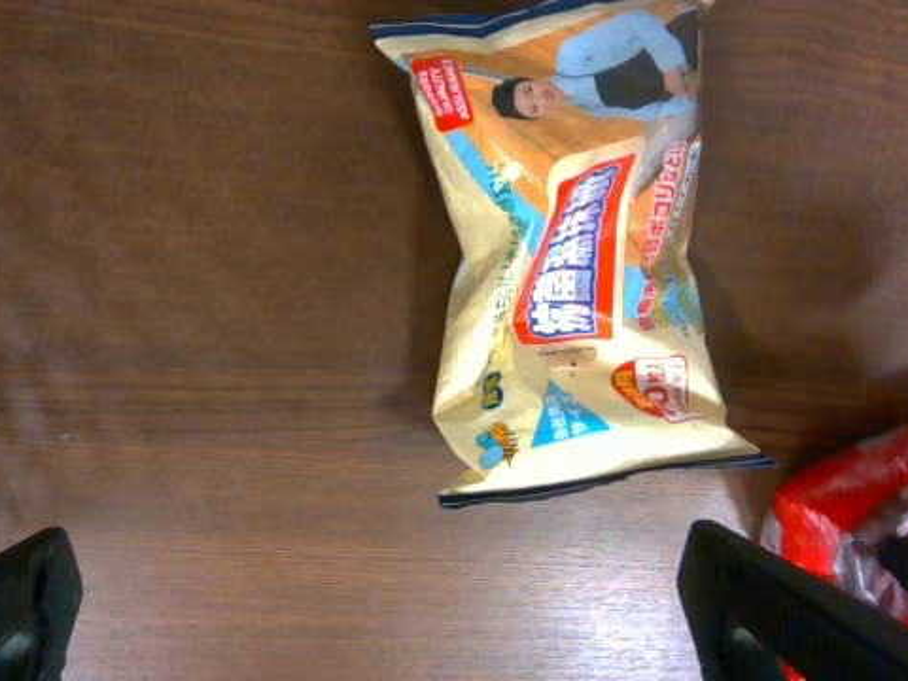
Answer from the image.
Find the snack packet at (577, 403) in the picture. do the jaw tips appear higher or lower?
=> lower
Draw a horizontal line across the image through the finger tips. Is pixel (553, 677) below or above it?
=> below
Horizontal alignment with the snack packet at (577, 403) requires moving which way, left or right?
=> right
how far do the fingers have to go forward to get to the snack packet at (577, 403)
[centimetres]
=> 14.5
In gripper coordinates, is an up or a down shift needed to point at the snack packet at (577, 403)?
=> down
